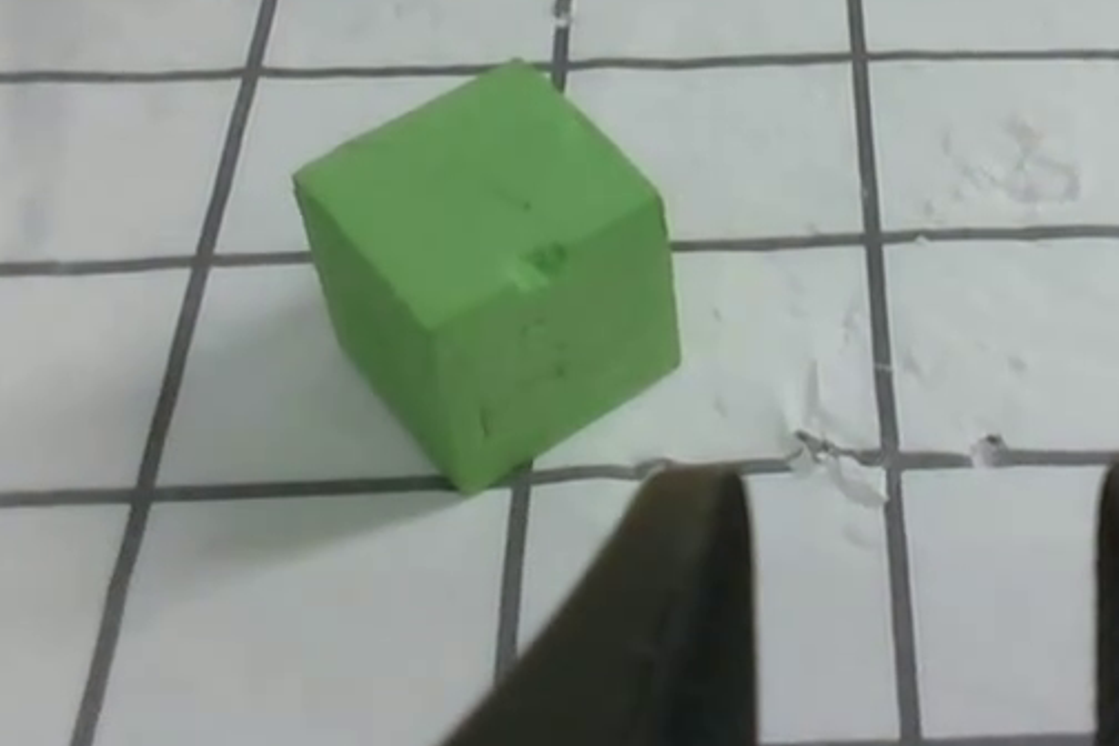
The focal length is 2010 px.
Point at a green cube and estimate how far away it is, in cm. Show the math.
Location: (489, 236)
Edge pixels: (404, 114), (593, 420)
Span in the image = sqrt((593 - 404)^2 + (420 - 114)^2) = 360 px
Real span: about 4.7 cm
Distance = focal length * real span / span in the image = 2010 * 4.7 / 360 = 26.2 cm
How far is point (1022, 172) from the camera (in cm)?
30.5
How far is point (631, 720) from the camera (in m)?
0.086
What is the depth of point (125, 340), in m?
0.280
